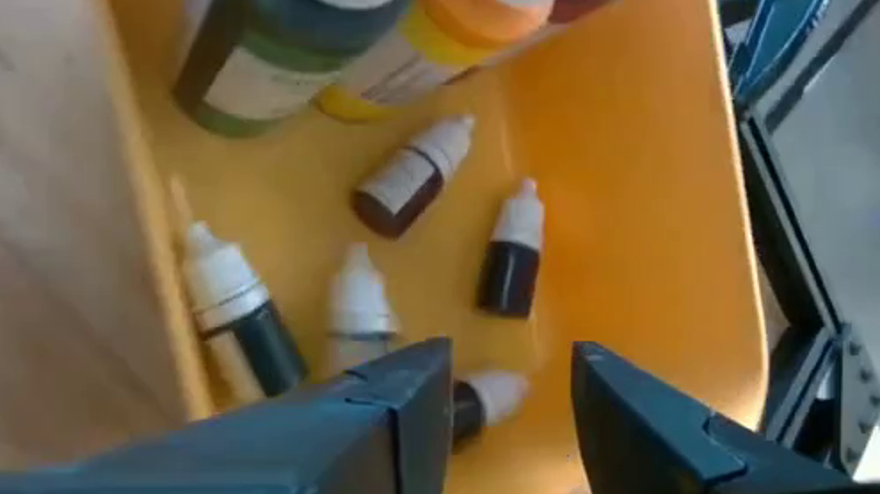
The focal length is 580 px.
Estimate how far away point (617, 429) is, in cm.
8.1
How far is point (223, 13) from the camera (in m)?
0.100
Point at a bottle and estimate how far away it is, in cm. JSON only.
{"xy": [395, 194], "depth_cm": 17.3}
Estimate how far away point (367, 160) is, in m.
0.183
